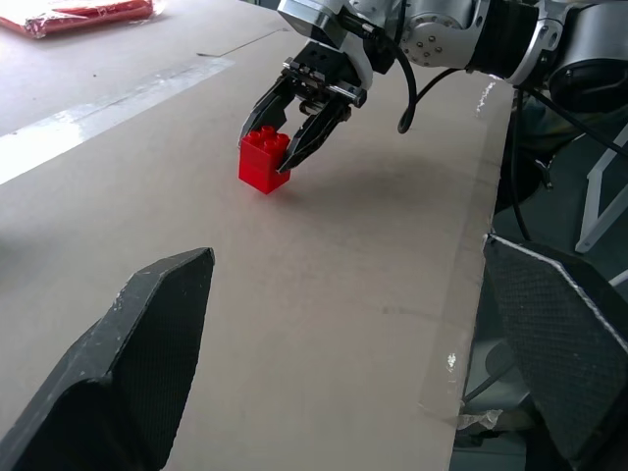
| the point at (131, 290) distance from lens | 0.072 meters |
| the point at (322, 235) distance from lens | 0.288 meters |
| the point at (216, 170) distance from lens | 0.332 meters |
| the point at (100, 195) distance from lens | 0.292 meters |
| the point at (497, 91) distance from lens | 0.550 meters |
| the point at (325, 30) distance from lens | 0.273 meters |
